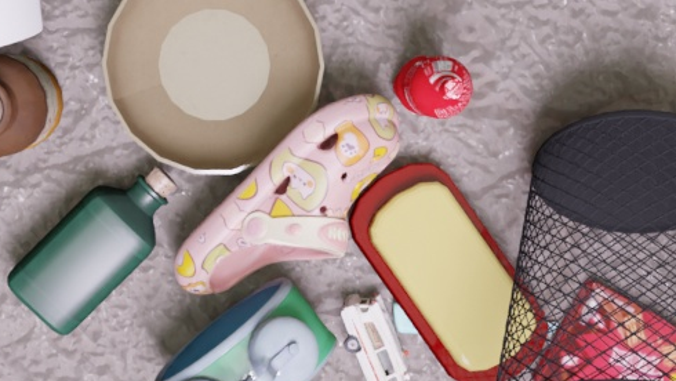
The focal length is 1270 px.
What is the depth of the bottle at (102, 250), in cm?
89.9
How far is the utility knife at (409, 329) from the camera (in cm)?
94.7
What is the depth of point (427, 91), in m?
0.84
